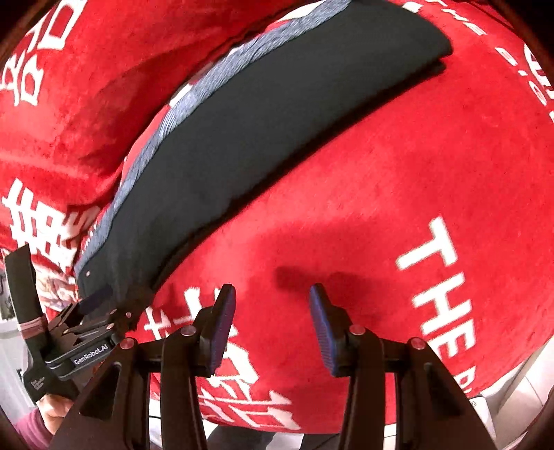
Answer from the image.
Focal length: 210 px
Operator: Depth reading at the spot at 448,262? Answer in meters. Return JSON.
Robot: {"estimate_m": 0.099}
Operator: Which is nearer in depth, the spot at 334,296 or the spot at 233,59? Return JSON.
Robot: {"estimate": "spot at 334,296"}
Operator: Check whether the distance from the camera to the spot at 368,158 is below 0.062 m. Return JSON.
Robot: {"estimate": false}
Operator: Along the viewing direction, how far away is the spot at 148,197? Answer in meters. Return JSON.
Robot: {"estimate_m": 0.231}
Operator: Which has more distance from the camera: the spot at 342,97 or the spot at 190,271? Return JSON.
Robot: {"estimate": "spot at 190,271"}
